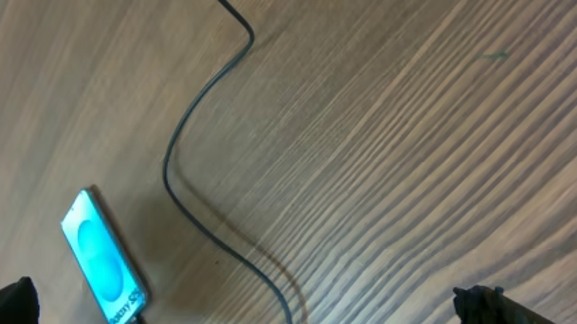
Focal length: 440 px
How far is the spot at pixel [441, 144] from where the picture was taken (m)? 0.285 m
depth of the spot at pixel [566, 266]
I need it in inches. 10.0 in
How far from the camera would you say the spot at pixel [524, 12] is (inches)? 10.2 in
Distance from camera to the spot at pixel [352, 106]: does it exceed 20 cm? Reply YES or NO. YES
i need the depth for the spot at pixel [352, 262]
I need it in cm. 31.6 cm
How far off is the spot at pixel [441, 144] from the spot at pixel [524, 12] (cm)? 8.8 cm
